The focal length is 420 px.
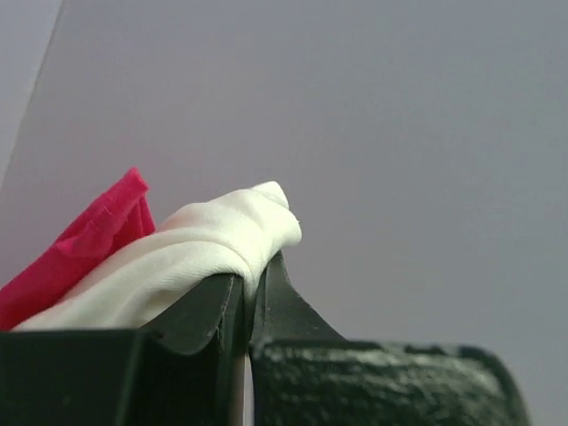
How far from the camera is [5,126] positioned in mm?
329

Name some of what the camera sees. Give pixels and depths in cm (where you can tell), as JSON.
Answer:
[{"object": "magenta-pink cloth shirt", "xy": [77, 251]}, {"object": "pinched white cloth shirt", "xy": [195, 251], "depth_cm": 11.7}]

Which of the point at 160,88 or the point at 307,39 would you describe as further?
the point at 160,88

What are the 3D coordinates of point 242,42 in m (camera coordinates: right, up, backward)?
(-0.029, 0.119, -0.291)

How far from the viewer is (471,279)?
1.098 ft

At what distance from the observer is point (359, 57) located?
28.1 cm

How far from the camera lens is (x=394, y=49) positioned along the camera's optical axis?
27.6 centimetres

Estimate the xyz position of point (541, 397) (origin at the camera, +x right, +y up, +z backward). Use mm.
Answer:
(226, -162, -376)

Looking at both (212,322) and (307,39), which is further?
(307,39)

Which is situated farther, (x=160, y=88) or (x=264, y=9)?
(x=160, y=88)

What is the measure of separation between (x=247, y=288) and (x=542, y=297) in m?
0.313

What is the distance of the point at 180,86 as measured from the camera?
31.0cm

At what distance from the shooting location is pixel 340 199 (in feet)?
1.061

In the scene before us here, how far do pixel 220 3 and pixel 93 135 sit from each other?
147 millimetres

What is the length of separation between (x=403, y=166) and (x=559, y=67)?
4.44 inches

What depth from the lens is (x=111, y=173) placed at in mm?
347

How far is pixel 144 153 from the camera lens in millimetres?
334

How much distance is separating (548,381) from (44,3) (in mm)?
504
